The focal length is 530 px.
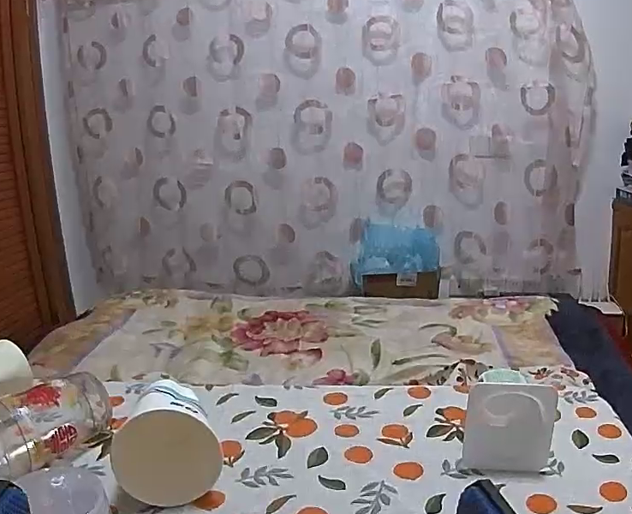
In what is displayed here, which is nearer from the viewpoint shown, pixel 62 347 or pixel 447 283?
pixel 62 347

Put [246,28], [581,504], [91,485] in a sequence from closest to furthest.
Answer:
[91,485] < [581,504] < [246,28]

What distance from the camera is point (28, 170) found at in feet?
4.397

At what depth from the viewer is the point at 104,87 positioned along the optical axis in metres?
2.212

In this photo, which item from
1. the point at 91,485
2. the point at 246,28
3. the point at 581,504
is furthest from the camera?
the point at 246,28

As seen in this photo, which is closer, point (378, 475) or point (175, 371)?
point (378, 475)

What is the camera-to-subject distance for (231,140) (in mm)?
2226

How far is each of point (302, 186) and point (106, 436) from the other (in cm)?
190.8

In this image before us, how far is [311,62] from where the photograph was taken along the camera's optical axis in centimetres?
212.6

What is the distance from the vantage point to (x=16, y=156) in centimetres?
128.6

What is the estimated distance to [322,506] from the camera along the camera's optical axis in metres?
0.305

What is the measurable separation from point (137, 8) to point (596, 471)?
2.423 meters

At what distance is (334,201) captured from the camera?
2246 millimetres

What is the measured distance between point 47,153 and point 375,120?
4.719 ft

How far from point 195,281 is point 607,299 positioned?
1906 mm

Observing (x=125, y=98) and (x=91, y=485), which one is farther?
(x=125, y=98)

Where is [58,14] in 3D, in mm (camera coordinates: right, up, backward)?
(-1173, 1228, -2144)

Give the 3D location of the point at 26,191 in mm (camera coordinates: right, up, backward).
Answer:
(-804, 211, -1331)

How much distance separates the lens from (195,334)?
4.411 ft

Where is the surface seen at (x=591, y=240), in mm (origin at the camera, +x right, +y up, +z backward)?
(1227, 115, -2127)

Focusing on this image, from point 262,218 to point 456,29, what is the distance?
46.38 inches

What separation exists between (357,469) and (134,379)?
2.750 feet

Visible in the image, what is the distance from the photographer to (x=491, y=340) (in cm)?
125.4
